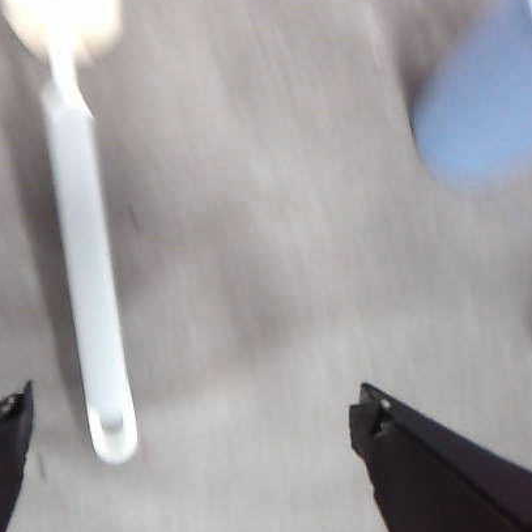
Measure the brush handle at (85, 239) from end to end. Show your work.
Physical size ~ 17.0 cm
Edges: (64, 87), (118, 461)
Apparent size = sqrt((118 - 64)**2 + (461 - 87)**2) = 378 px
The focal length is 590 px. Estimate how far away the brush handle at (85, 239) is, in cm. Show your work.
Distance = focal length * physical size / apparent size = 590 * 17.0 / 378 = 26.5 cm
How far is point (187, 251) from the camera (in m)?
0.286
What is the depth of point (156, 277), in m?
0.280
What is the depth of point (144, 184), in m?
0.293
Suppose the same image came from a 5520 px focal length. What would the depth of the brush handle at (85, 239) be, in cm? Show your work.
Distance = focal length * physical size / apparent size = 5520 * 17.0 / 378 = 248.3 cm
